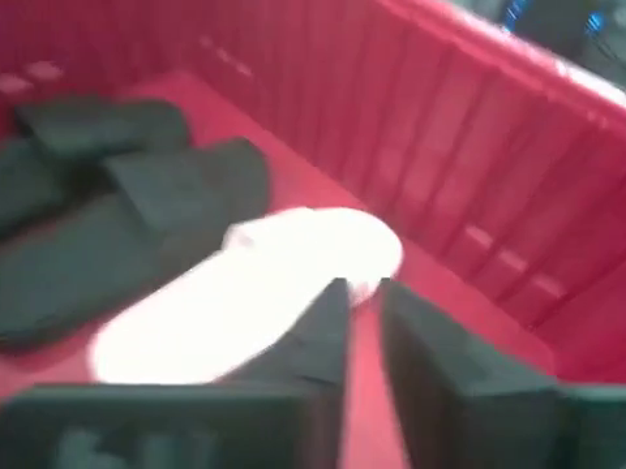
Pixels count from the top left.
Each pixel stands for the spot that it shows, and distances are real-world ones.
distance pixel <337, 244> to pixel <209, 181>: 4.9 inches
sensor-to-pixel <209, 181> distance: 14.7 inches
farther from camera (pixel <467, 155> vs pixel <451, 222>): pixel <451, 222>
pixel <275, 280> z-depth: 13.8 inches
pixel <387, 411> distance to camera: 12.8 inches
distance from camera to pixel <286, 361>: 2.5 inches
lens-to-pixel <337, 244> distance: 14.1 inches
